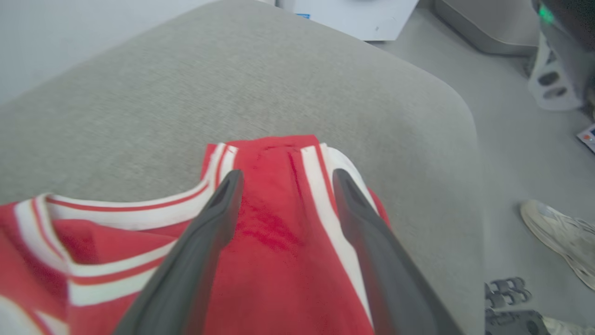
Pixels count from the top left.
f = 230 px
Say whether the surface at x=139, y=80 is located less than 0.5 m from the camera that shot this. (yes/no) yes
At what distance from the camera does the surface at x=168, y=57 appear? 0.268 m or so.
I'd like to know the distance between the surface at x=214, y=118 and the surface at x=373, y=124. About 0.176 m apart.
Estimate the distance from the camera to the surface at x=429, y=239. I'd say 0.201 m.
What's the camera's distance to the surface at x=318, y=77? Estimated at 0.296 m.
